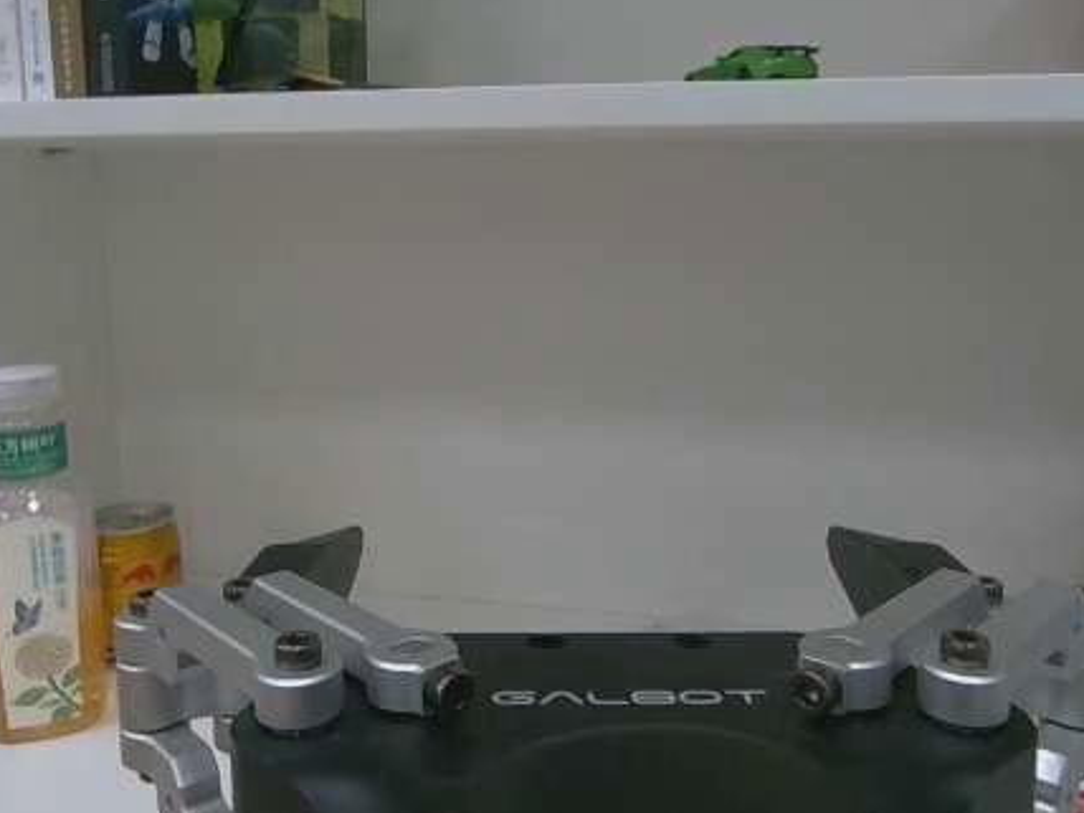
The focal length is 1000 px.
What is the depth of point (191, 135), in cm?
46.9
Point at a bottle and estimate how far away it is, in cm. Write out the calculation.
Position in the image: (36, 558)
Endpoints: (23, 367), (48, 738)
Apparent size = √((48 - 23)² + (738 - 367)²) = 372 px
Actual size ≈ 20.6 cm
Distance from the camera = focal length · actual size / apparent size = 1000 · 20.6 / 372 = 55.4 cm
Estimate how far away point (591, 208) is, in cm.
66.6
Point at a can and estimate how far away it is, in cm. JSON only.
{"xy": [140, 566], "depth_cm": 61.6}
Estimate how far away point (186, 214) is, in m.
0.73
